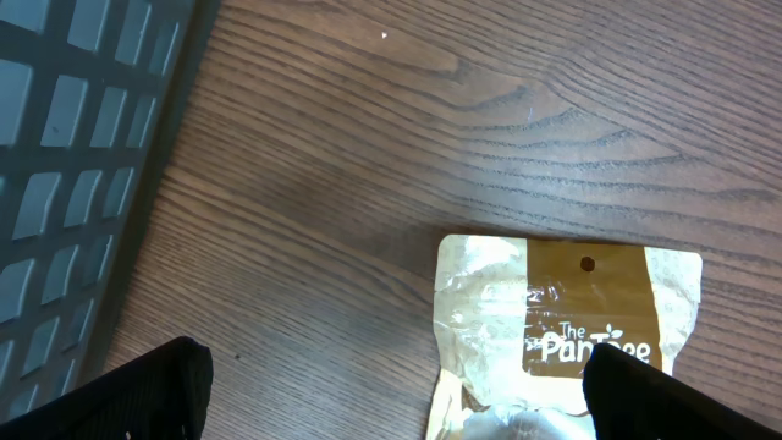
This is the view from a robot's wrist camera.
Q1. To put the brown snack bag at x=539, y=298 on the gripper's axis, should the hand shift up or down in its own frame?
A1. Down

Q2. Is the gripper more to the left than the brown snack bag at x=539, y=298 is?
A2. Yes

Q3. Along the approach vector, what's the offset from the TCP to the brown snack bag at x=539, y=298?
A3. 0.082m

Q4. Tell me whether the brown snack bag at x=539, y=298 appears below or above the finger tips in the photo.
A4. Above

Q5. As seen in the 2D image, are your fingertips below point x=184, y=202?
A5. Yes

